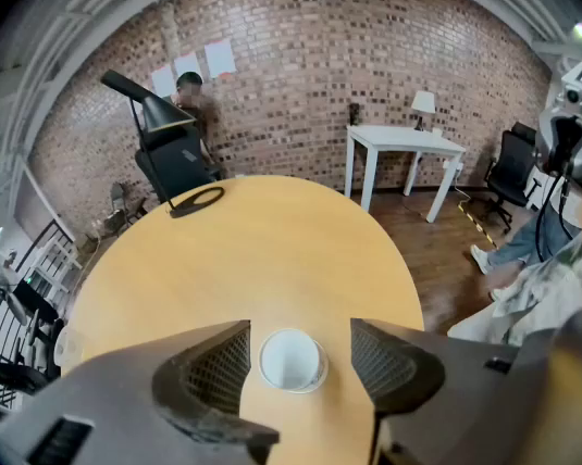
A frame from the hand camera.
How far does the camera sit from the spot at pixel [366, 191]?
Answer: Approximately 111.7 cm
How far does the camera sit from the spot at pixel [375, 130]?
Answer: Approximately 108.5 cm
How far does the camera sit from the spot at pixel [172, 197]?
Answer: Approximately 107.9 cm
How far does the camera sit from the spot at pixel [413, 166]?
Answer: Approximately 140.1 cm
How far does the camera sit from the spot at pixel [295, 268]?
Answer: Approximately 27.7 cm
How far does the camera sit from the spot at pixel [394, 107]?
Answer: Approximately 110.3 cm
